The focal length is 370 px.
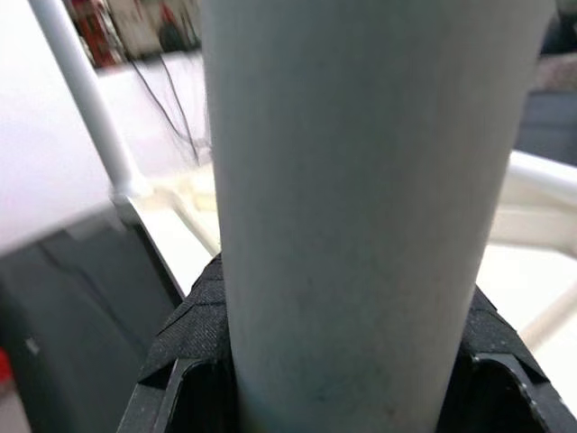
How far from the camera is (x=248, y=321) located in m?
0.056

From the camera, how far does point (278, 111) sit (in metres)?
0.048

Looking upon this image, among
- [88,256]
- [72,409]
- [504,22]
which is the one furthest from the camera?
[88,256]

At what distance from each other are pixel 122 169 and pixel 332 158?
1.570 feet

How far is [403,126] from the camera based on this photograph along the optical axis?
4.6cm

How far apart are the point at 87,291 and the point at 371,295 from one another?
361 mm

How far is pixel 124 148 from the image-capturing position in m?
0.473

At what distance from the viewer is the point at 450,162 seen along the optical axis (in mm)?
48

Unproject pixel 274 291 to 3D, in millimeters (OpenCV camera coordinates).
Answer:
(-2, 12, 55)

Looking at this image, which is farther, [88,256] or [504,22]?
[88,256]

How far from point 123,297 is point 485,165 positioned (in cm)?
34.6

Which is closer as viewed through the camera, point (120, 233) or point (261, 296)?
point (261, 296)

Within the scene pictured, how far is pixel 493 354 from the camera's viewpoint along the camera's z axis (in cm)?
6.0

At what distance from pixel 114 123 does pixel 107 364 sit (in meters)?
0.312

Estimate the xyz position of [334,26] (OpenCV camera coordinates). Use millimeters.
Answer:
(6, -22, 42)

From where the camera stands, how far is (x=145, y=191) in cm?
46.1

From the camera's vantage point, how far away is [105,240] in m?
0.429

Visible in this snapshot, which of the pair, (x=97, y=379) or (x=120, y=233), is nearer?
(x=97, y=379)

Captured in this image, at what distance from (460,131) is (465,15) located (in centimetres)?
1.3

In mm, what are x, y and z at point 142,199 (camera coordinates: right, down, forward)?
(-179, -15, 447)

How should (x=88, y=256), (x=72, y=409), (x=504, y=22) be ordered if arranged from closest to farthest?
(x=504, y=22) < (x=72, y=409) < (x=88, y=256)

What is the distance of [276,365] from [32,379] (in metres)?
0.297

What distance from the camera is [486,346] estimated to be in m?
0.061
